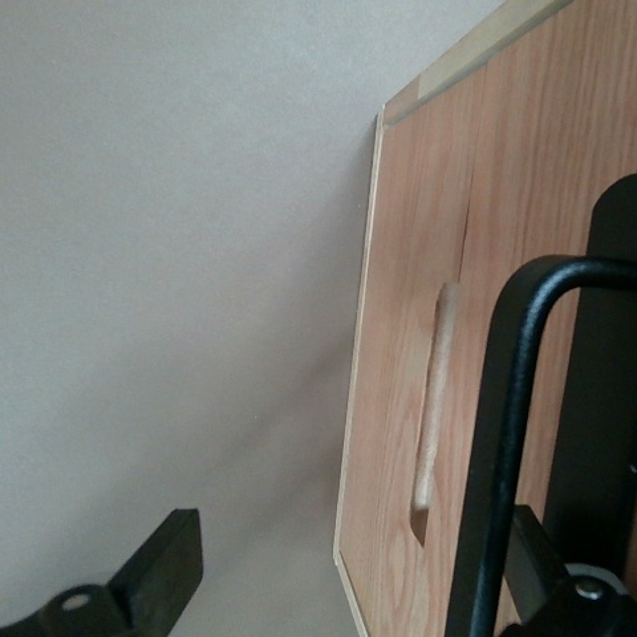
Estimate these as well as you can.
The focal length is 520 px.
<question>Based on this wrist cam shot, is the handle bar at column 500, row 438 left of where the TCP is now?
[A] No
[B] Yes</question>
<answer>[A] No</answer>
